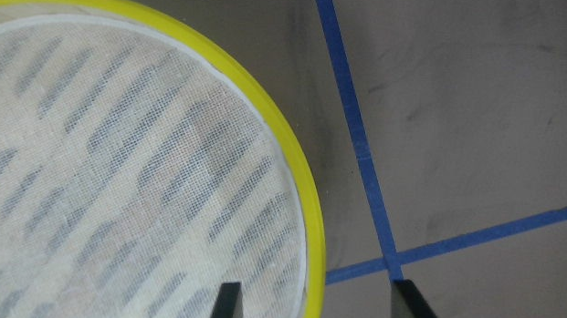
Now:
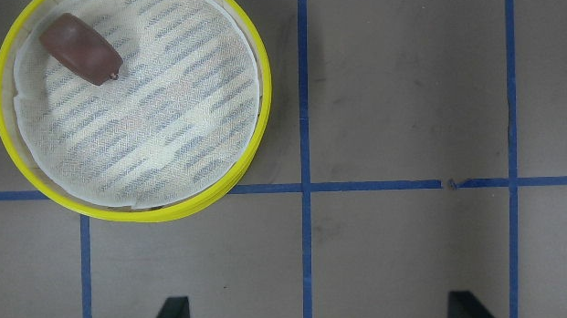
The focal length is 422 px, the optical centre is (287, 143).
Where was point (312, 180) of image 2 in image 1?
[400, 248]
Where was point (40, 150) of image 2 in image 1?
out of view
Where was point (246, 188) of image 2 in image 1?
hidden
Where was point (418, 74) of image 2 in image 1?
[543, 32]
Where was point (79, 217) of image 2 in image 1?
out of view
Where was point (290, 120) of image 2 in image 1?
[343, 166]
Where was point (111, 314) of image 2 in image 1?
out of view
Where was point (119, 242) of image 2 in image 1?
out of view
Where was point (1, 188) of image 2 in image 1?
out of view
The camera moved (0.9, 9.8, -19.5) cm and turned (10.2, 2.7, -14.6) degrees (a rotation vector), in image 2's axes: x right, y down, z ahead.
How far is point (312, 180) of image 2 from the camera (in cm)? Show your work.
Match in image 1: (400, 248)
Lens distortion: small
Without the rotation = (400, 248) rotated by (-10.2, -2.7, 14.6) degrees = (344, 355)
Shift in y = 355 - 180 = 175 px
Pixels from centre = 355 - 143 = 212 px
Depth = (focal length * move down - pixels from centre * move ahead) / shift = (422 * 9.8 - 212 * (-19.5)) / 175 = (4135.6 - (-4134)) / 175 = 8269.6 / 175 = 47.3 cm
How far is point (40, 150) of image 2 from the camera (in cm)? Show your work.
Match in image 1: out of view, so can't triangulate
Depth ~ 37.6 cm
